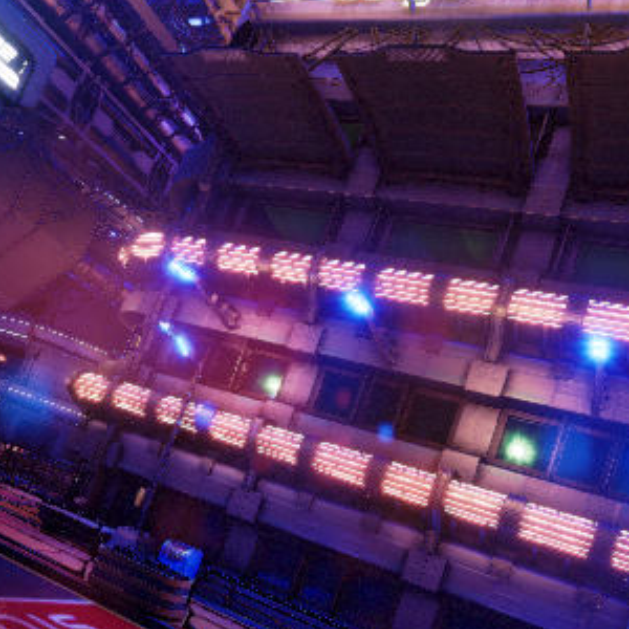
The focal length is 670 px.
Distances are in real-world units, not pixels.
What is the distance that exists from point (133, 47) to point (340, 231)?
14.7 m

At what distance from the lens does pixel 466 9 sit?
19335 millimetres

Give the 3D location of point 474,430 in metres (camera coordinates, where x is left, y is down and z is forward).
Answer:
(-3.86, 2.88, 15.94)

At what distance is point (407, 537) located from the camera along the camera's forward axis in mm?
15033

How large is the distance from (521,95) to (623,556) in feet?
31.9

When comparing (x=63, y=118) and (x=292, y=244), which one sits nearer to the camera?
(x=292, y=244)

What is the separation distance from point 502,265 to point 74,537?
14.0m

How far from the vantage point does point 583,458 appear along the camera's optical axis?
15.0 meters

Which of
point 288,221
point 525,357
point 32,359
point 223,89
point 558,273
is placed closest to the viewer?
point 525,357

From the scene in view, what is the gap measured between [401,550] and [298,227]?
1025 centimetres

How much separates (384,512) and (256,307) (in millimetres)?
7040

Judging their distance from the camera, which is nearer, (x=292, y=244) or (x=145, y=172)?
(x=292, y=244)

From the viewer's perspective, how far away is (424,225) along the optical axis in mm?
19199

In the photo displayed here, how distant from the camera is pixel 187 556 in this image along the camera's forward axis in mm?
15489

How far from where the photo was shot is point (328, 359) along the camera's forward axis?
1806 cm

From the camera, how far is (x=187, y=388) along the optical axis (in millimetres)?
19193

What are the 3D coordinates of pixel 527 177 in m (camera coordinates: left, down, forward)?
(-5.25, -3.22, 17.41)

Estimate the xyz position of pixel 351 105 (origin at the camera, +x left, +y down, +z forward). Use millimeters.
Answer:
(-1086, -5972, 21292)

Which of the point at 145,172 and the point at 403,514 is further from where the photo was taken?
the point at 145,172

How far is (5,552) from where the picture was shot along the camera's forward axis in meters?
14.2

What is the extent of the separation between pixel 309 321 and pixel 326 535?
569 centimetres

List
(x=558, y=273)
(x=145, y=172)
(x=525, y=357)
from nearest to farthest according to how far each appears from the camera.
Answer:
(x=525, y=357), (x=558, y=273), (x=145, y=172)

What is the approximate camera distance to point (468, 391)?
15903 mm
